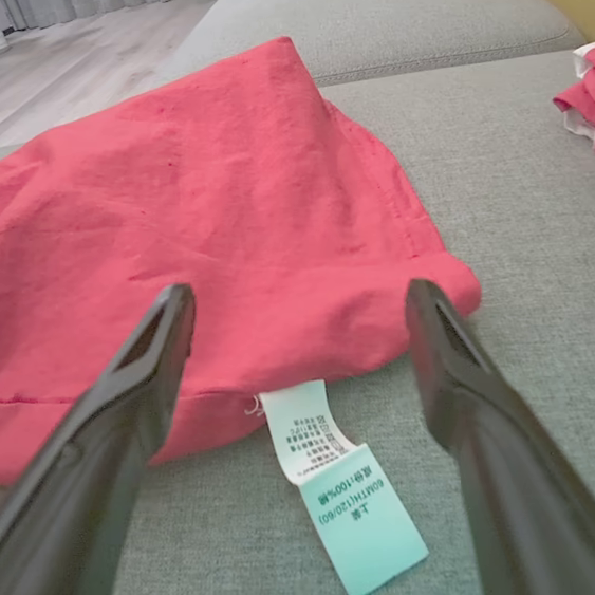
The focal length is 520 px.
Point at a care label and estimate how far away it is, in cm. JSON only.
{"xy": [359, 517], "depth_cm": 14.6}
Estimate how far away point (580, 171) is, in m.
0.257
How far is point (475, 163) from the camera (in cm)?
27.9
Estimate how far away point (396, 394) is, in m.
0.179
